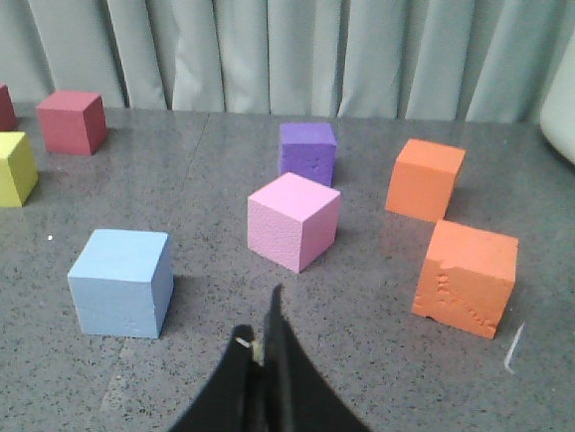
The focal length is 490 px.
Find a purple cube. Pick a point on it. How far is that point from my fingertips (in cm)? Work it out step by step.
Where the fingertips would meet: at (266, 361), depth ≈ 11.7 cm
Purple cube: at (308, 143), depth ≈ 52.8 cm
Ahead = object depth - fingertip depth = 52.8 - 11.7 = 41.1 cm
Right of the fingertips ≈ 5.7 cm
Down from the fingertips ≈ -12.2 cm
Straight-line distance = √(ahead² + right² + down²) = √(41.1² + 5.7² + (-12.2)²) = 43.2 cm
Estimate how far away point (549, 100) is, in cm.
62.1
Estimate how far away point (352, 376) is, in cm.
35.2
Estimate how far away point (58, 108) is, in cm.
59.2
